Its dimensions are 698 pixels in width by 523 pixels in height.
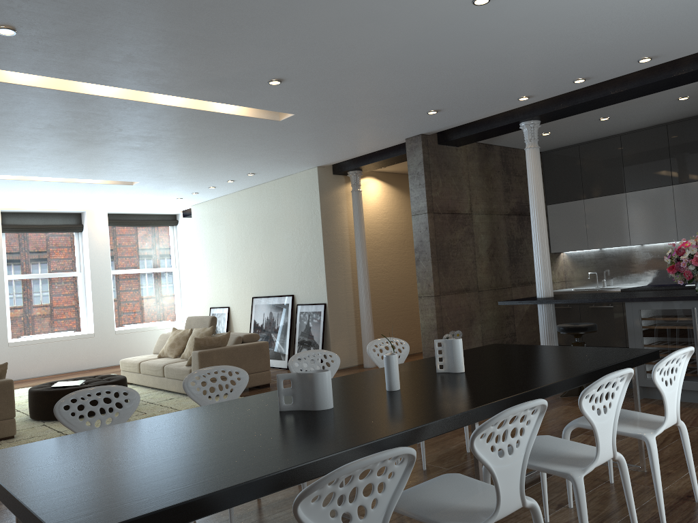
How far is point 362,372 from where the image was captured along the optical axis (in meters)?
3.63

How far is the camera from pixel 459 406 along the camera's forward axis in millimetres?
2509

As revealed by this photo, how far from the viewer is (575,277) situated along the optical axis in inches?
360

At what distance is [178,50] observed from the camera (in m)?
4.24

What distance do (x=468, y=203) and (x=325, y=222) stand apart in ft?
7.15

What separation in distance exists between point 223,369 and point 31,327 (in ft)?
29.3

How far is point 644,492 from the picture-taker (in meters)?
3.34

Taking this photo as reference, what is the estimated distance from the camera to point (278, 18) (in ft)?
12.7

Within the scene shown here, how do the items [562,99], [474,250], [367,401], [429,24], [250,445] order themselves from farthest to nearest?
[474,250], [562,99], [429,24], [367,401], [250,445]

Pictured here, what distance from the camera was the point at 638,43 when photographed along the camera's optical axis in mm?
4825

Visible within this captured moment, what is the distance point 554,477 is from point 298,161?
18.9 feet

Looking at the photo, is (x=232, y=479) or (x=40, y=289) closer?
(x=232, y=479)

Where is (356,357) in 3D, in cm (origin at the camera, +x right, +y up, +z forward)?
(11, -145, 908)

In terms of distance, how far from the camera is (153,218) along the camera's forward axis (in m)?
12.7

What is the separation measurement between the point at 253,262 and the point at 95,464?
326 inches

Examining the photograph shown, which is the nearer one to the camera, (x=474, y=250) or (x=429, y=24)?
(x=429, y=24)

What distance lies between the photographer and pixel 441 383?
10.1 ft

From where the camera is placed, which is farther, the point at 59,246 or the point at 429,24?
the point at 59,246

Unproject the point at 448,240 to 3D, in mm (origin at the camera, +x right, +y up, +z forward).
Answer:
(1231, 267, 7504)

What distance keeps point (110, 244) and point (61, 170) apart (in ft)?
14.9

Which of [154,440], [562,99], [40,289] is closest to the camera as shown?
[154,440]

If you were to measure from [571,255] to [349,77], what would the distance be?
5.51 m

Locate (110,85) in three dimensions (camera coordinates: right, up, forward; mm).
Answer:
(-1908, 1411, 4841)
